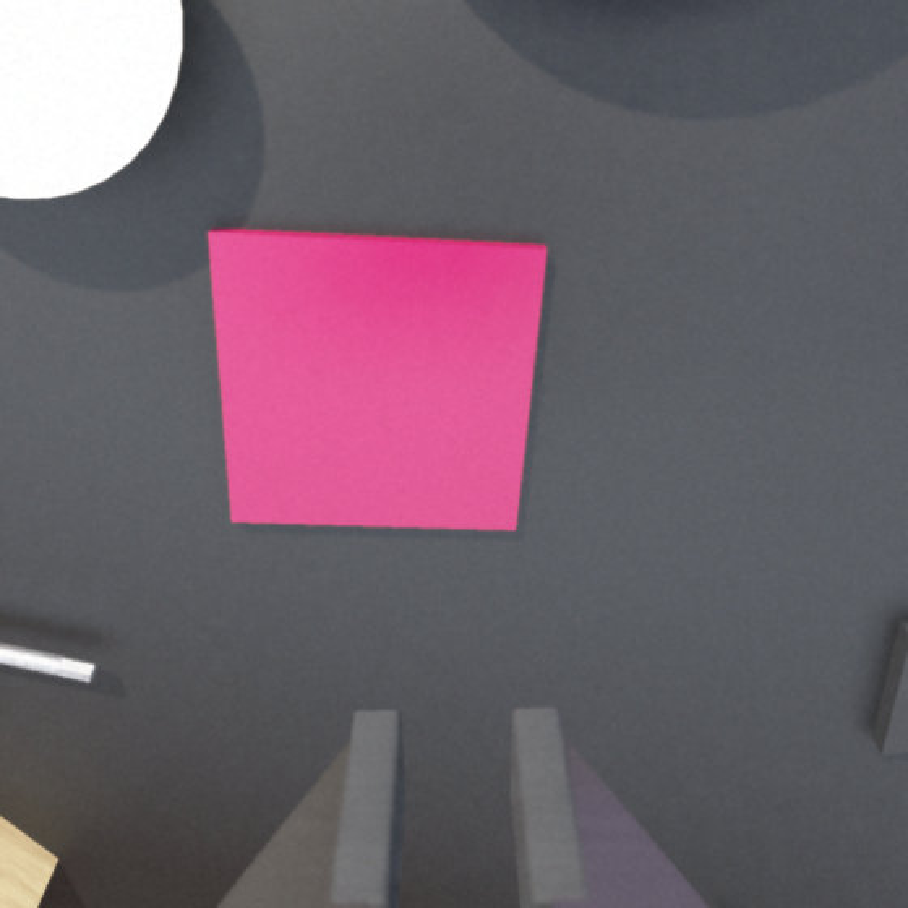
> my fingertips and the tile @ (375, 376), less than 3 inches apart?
No.
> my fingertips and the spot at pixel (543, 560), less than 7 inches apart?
Yes.
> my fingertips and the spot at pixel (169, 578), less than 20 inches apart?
Yes.
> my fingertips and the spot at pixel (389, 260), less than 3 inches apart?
No.
